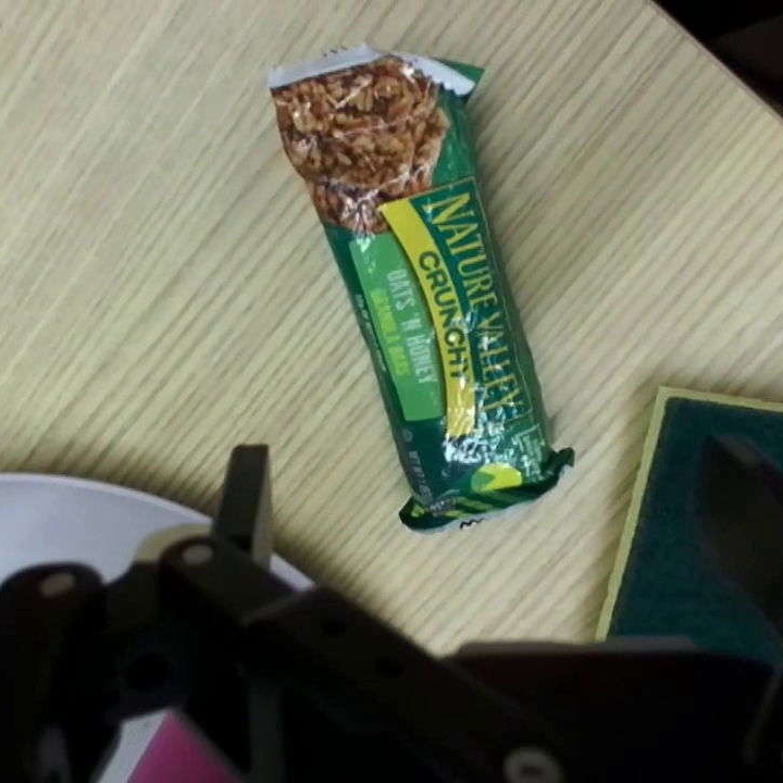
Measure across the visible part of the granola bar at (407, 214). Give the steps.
Physical size ~ 13.1 cm
Edges: (366, 47), (483, 517)
Apparent size = sqrt((483 - 366)**2 + (517 - 47)**2) = 484 px
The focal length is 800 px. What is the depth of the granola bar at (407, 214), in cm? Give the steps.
Depth = focal length * physical size / apparent size = 800 * 13.1 / 484 = 21.7 cm
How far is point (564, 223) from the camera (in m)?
0.23
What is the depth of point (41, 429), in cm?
25.8
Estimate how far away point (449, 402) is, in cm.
21.8
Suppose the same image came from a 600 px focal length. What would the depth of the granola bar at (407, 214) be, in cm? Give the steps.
Depth = focal length * physical size / apparent size = 600 * 13.1 / 484 = 16.2 cm
